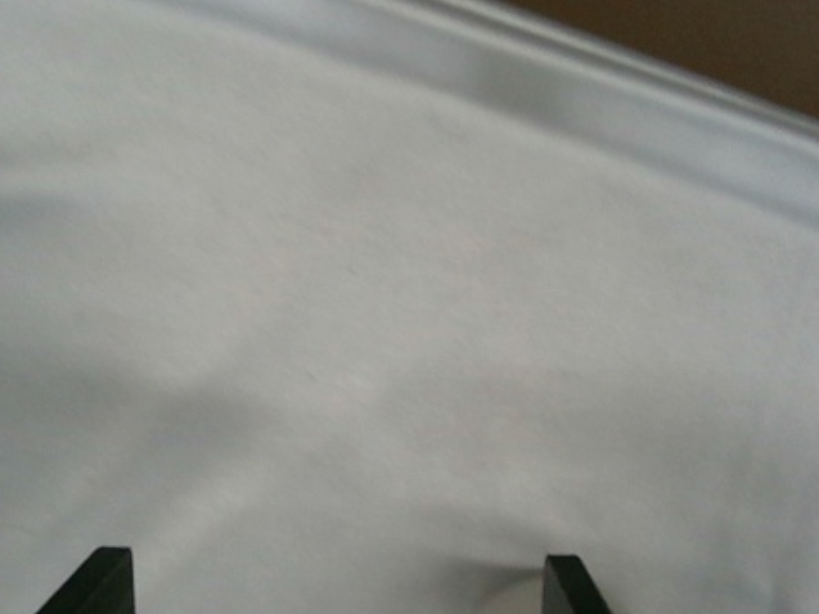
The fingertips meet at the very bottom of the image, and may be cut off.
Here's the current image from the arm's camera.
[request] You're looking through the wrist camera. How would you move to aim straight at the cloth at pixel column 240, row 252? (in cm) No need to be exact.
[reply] The lateral and vertical move bringing the gripper in line with the cloth is 5 cm left and 8 cm up.
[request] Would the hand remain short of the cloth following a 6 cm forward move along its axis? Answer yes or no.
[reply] Yes
